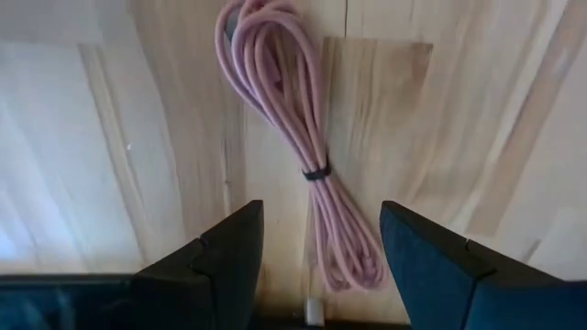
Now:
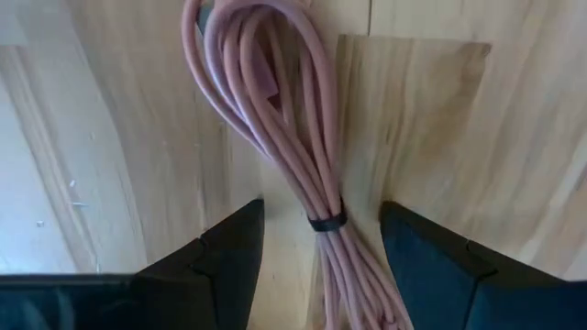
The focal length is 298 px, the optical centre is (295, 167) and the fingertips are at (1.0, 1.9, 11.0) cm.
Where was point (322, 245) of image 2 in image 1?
[313, 191]
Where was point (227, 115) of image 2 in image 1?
[246, 97]
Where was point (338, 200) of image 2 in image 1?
[324, 156]
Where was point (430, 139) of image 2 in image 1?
[393, 113]
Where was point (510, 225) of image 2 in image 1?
[458, 179]
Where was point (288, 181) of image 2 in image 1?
[288, 142]
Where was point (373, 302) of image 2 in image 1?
[354, 241]
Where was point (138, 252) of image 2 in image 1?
[175, 198]
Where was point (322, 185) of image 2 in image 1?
[312, 146]
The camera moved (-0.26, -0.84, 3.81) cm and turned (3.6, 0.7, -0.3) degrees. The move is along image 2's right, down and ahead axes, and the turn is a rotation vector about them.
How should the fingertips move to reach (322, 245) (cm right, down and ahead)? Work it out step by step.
In image 1: (313, 191)
Lens distortion: small
With the camera's turn undone = (313, 191) rotated by (-3.6, -0.7, 0.3) degrees = (309, 210)
Shift in y = 210 − 245 = -35 px
Pixels from centre = 210 − 167 = 43 px
Depth = (focal length × move down − pixels from centre × move ahead) ÷ shift = (298 × (-0.84) − 43 × 3.81) ÷ (-35) = (-250.32 − 163.83) ÷ (-35) = -414.15 ÷ (-35) = 11.8 cm
Right of the camera = (x − centre x) × depth ÷ focal length = (322 − 295) × 11.8 ÷ 298 = 1.1 cm
Down from the camera = (y − centre y) × depth ÷ focal length = (245 − 167) × 11.8 ÷ 298 = 3.1 cm
Offset = (right, down, depth) − fingertips = (1.1, 3.1, 11.8) − (1.0, 1.9, 11.0) = (0.1, 1.2, 0.8) cm
Between the fingers? maybe
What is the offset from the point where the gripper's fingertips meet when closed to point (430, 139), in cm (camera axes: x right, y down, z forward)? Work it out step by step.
In image 1: (393, 113)
Lens distortion: small
With the camera's turn undone = (393, 113) rotated by (-3.6, -0.7, 0.3) degrees = (388, 133)
Shift in x = 388 − 430 = -42 px
Pixels from centre = 388 − 295 = 93 px
Depth = (focal length × move right − pixels from centre × move ahead) ÷ shift = (298 × (-0.26) − 93 × 3.81) ÷ (-42) = (-77.48 − 354.33) ÷ (-42) = -431.81 ÷ (-42) = 10.3 cm
Right of the camera = (x − centre x) × depth ÷ focal length = (430 − 295) × 10.3 ÷ 298 = 4.7 cm
Down from the camera = (y − centre y) × depth ÷ focal length = (139 − 167) × 10.3 ÷ 298 = -1.0 cm
Offset = (right, down, depth) − fingertips = (4.7, -1.0, 10.3) − (1.0, 1.9, 11.0) = (3.7, -2.9, -0.7) cm
Between the fingers? no
